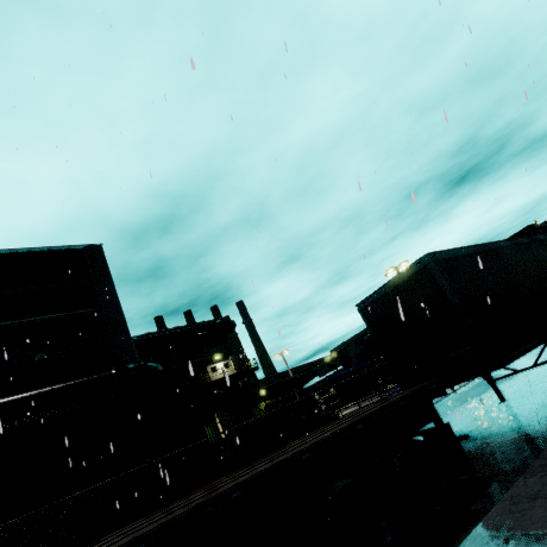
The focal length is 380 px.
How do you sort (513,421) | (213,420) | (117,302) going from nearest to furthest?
(513,421), (117,302), (213,420)

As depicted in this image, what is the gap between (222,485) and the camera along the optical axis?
440 cm

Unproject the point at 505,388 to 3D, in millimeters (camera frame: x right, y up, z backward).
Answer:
(8067, -4078, -13699)

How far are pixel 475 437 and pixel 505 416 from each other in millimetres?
1243

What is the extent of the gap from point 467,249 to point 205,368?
33.0 m

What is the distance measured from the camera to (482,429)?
30.3 ft

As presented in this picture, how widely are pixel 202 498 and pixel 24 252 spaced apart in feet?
66.5

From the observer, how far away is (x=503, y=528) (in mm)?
3252

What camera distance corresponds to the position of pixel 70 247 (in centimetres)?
2101

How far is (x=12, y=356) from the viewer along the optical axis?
16646 mm

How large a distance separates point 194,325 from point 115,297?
2089cm

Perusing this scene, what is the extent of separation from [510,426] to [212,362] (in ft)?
112

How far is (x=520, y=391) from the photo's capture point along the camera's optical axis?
1185 centimetres

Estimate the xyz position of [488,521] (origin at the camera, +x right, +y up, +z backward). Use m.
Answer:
(1.93, -2.27, -3.49)

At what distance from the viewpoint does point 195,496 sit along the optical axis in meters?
4.68

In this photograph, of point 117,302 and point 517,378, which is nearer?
point 517,378

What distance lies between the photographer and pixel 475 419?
10.8 metres

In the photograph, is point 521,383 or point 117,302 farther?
point 117,302

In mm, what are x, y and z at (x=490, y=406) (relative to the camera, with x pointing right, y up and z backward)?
(6461, -4038, -11708)

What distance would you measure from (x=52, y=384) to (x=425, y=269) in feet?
54.8

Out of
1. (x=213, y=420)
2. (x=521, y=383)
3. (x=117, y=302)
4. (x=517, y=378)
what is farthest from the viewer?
(x=213, y=420)

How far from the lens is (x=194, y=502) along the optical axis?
4088 mm
